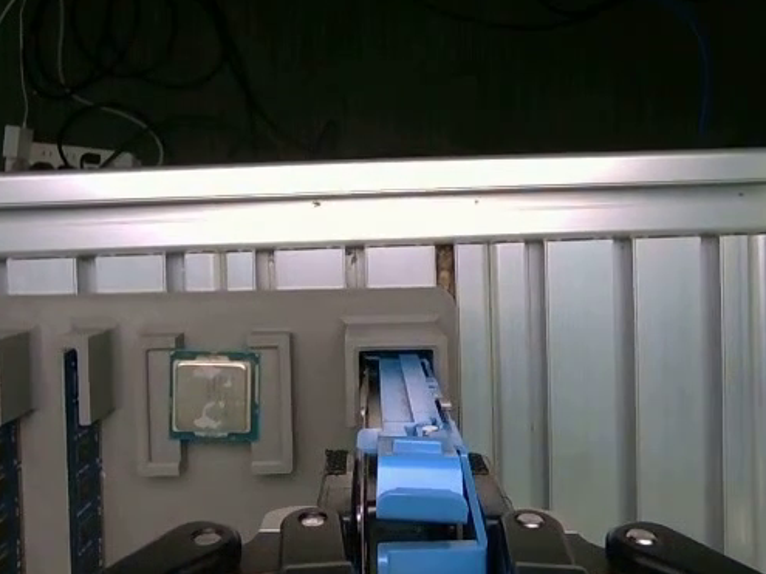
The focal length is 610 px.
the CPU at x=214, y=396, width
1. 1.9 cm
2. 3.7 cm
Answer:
2
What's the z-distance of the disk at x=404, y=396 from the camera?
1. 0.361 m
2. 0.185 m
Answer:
2
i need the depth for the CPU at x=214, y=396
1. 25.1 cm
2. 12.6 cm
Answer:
1
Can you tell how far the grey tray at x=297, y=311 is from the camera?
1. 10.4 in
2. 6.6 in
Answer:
1
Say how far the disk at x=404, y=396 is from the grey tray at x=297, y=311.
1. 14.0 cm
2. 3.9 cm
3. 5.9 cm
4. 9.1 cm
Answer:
4
